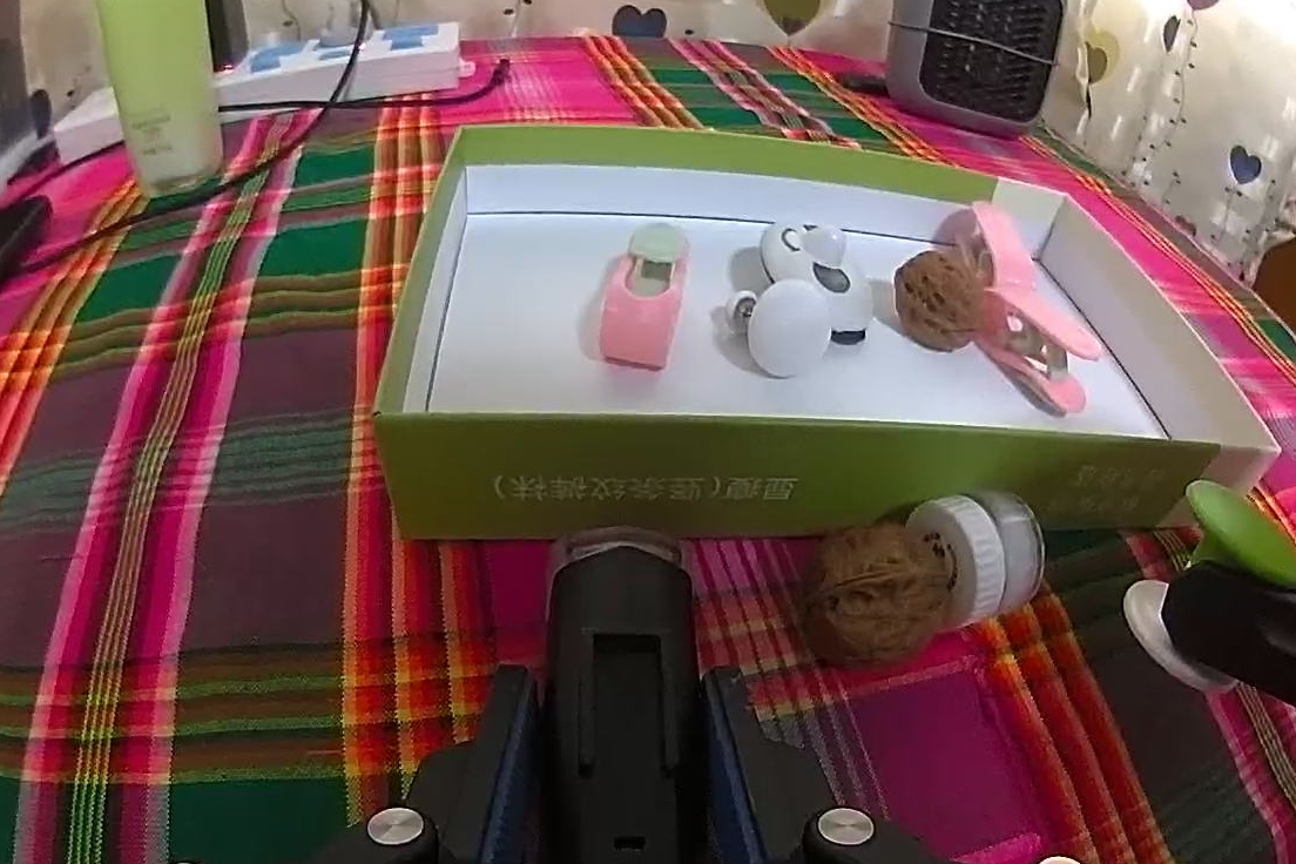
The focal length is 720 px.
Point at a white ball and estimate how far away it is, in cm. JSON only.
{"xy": [790, 329], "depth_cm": 18.0}
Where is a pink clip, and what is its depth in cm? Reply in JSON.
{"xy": [1025, 333], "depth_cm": 19.2}
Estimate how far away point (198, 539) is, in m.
0.146
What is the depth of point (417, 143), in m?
0.286
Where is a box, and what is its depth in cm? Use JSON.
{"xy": [510, 430], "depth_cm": 12.6}
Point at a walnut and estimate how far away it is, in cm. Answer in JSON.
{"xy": [875, 594], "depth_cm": 12.4}
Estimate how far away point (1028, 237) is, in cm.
25.0
